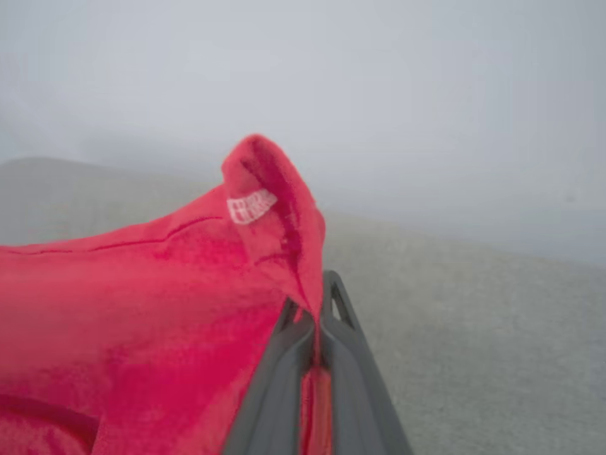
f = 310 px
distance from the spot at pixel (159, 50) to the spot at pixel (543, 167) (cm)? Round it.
My estimate is 50cm.
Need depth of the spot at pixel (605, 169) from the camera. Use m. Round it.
It's about 0.34m away.
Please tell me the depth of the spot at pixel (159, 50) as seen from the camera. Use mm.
401mm from the camera.
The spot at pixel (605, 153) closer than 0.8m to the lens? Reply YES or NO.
YES.
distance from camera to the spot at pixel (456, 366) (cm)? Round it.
Estimated at 23cm.
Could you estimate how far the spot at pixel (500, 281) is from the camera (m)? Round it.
Somewhere near 0.27m.
